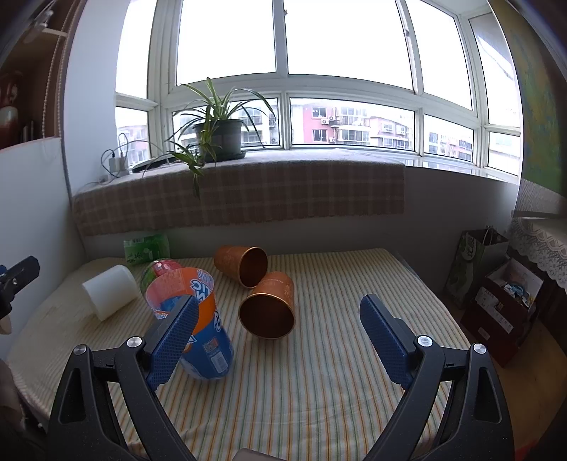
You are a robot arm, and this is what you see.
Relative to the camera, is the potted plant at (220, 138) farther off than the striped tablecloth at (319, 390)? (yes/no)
Yes

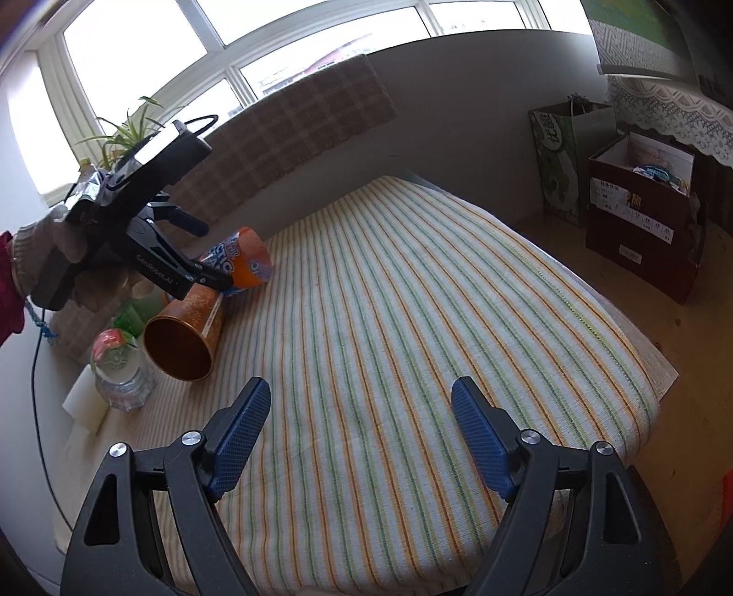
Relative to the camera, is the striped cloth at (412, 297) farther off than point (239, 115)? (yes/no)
No

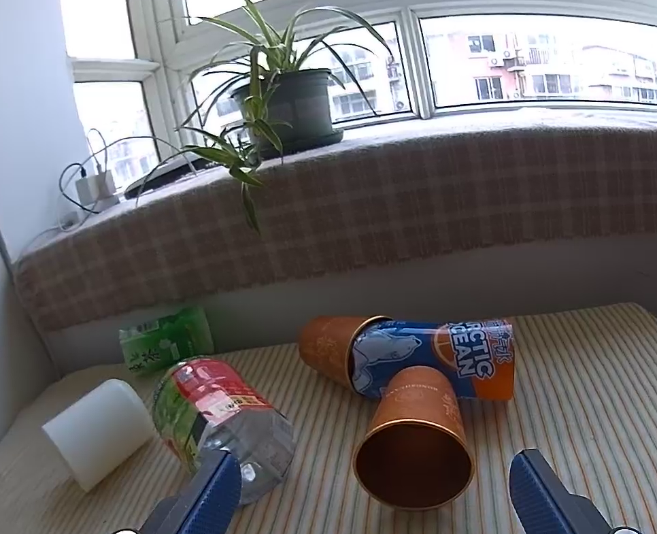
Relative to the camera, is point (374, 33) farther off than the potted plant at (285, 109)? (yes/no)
No

